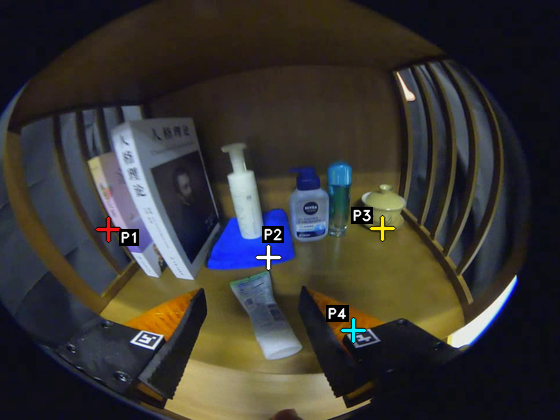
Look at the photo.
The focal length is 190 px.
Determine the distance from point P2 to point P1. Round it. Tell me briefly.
roughly 70 cm

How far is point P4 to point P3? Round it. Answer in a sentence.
That's roughly 28 cm.

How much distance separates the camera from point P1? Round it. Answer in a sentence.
It's 53 cm away.

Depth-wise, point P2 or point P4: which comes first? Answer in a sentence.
I'd say point P4.

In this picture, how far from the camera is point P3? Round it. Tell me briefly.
Maybe 31 cm.

